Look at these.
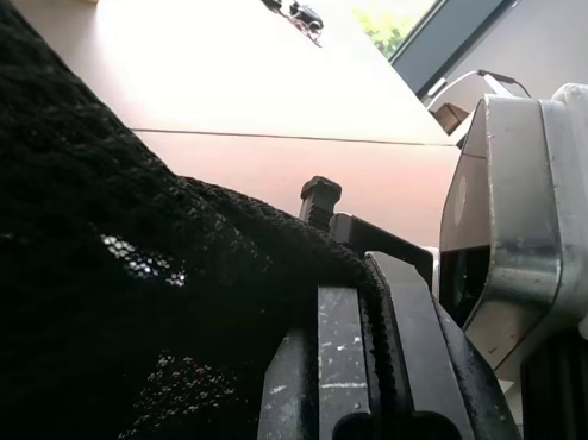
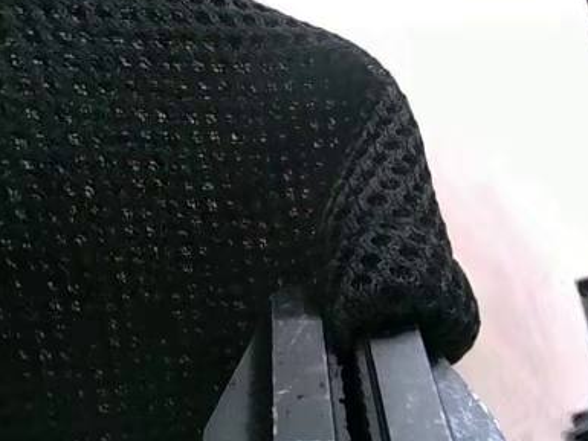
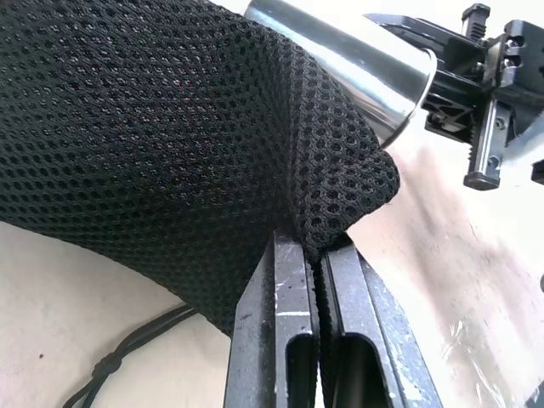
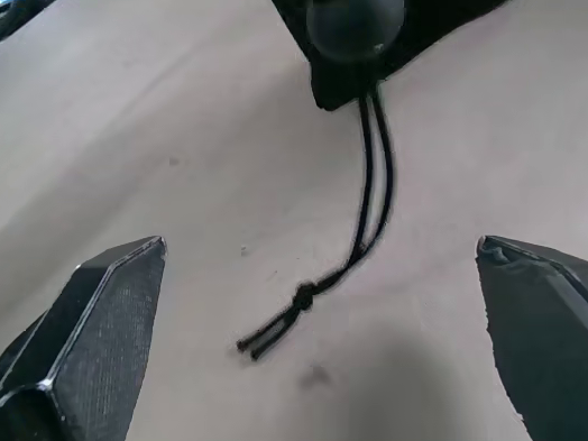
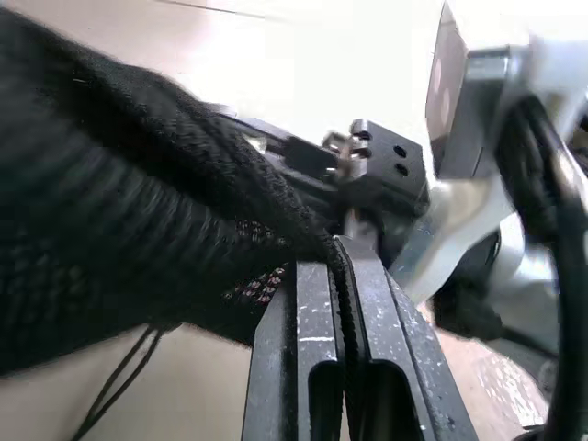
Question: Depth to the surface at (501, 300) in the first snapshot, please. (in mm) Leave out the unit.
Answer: 83

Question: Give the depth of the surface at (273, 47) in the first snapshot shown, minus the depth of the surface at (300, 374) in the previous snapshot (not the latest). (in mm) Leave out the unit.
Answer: 330

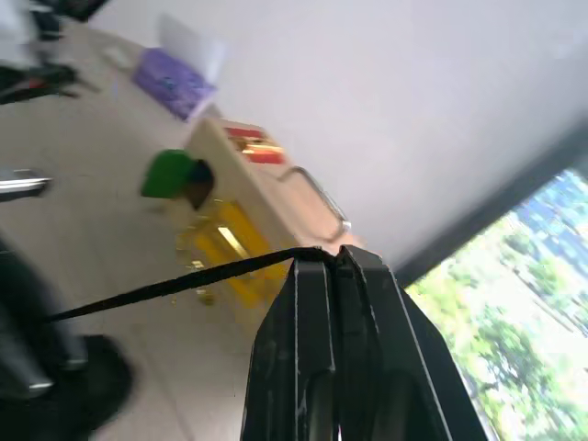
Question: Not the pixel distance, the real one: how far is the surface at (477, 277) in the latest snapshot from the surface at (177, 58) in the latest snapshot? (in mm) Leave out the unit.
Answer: 1006

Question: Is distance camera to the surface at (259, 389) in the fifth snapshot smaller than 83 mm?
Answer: Yes

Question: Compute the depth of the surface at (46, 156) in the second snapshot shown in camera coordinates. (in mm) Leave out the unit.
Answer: 98

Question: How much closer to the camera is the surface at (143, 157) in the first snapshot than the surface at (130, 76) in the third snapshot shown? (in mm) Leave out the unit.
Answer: 22

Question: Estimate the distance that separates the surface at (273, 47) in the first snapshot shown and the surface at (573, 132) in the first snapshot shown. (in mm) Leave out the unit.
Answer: 402

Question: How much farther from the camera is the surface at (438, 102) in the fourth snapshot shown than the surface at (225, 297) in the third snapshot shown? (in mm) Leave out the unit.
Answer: 61

